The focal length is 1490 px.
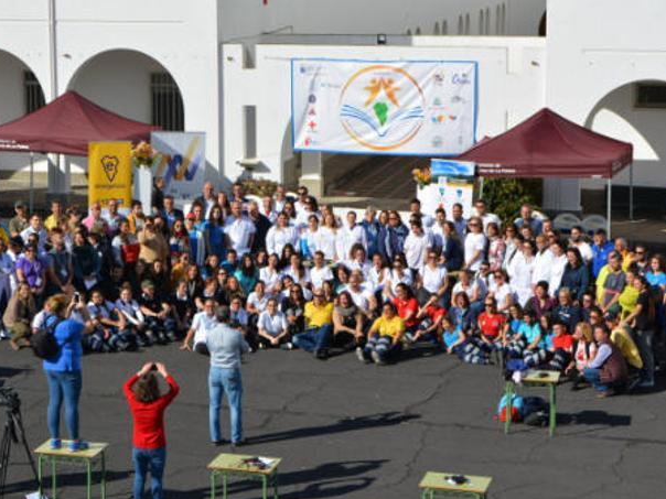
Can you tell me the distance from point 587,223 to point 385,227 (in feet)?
14.2

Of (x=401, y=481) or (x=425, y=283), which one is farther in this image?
(x=425, y=283)

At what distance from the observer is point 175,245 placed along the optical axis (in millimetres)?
22005

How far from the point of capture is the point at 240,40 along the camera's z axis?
97.8 feet

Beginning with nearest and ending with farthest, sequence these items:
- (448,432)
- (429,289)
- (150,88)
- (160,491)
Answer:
(160,491), (448,432), (429,289), (150,88)

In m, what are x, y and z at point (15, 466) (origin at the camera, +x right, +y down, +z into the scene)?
(-3.28, 2.25, 15.38)

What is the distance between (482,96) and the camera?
27.2m

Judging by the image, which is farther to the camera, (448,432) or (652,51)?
(652,51)

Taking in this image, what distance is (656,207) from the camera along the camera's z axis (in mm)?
28914

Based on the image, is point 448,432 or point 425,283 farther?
point 425,283

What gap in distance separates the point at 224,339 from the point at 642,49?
44.4 ft

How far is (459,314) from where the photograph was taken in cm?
1975

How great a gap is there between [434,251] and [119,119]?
26.5ft

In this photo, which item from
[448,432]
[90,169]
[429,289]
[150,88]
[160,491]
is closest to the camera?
[160,491]

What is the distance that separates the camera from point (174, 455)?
51.6 feet

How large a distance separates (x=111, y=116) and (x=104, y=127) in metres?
0.55

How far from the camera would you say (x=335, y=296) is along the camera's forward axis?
20.7 metres

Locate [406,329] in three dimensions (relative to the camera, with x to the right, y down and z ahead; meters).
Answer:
(0.98, 1.08, 20.07)

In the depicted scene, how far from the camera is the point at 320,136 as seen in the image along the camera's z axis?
91.5 ft

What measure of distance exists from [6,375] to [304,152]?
1239 centimetres

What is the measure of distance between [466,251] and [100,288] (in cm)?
525

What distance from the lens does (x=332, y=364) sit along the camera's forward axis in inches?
766

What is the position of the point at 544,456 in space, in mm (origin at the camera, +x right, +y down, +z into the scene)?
(2224, 2184, 15768)
